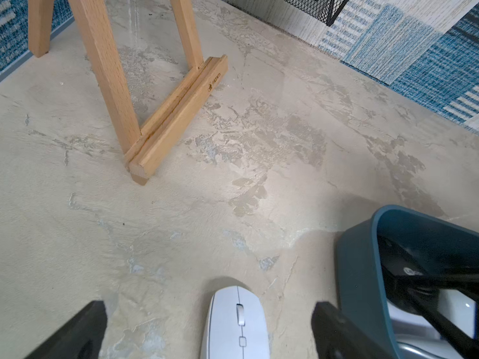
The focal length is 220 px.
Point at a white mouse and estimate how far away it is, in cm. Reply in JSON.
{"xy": [236, 344], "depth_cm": 17.7}
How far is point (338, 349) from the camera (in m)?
0.079
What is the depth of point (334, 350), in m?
0.082
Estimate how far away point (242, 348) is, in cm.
17.6
